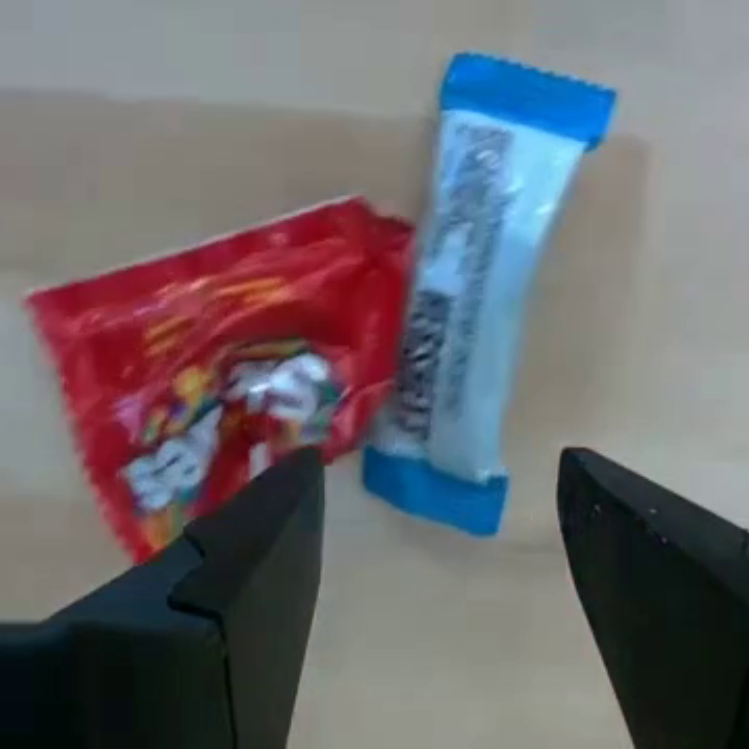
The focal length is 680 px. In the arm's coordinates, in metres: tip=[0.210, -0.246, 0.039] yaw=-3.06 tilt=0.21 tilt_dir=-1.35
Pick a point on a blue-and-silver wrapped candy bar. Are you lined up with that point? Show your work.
Blue-and-silver wrapped candy bar: at (479, 315)
Spot straight below the gripper: (452, 442)
Gap right in the picture ≈ 0.004 m
Gap up in the picture ≈ 0.026 m
Picture right, in the arm's axes = (cos(yaw), sin(yaw)) = (cos(-3.06), sin(-3.06)) = (-0.997, -0.082)
Picture up, in the arm's axes = (-sin(yaw), cos(yaw)) = (0.082, -0.997)
Move = gap right × picture right + gap up × picture up = 0.004 × (-0.997, -0.082) + 0.026 × (0.082, -0.997) = (-0.002, -0.026) m
Goal = tip + move = (0.210, -0.246) + (-0.002, -0.026) = (0.208, -0.272) m
Length of the move = √((-0.002)² + (-0.026)²) = 0.026 m
Lined up (within 0.02 m)? 0.026 ≥ 0.02, so no
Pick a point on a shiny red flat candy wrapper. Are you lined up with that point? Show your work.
Shiny red flat candy wrapper: at (223, 385)
Spot straight below the gripper: (452, 442)
Gap right in the picture ≈ -0.046 m
Gap up in the picture ≈ 0.011 m
Picture right, in the arm's axes = (cos(yaw), sin(yaw)) = (cos(-3.06), sin(-3.06)) = (-0.997, -0.082)
Picture up, in the arm's axes = (-sin(yaw), cos(yaw)) = (0.082, -0.997)
Move = gap right × picture right + gap up × picture up = -0.046 × (-0.997, -0.082) + 0.011 × (0.082, -0.997) = (0.047, -0.007) m
Goal = tip + move = (0.210, -0.246) + (0.047, -0.007) = (0.257, -0.253) m
Length of the move = √(0.047² + (-0.007)²) = 0.048 m
Lined up (within 0.02 m)? 0.048 ≥ 0.02, so no
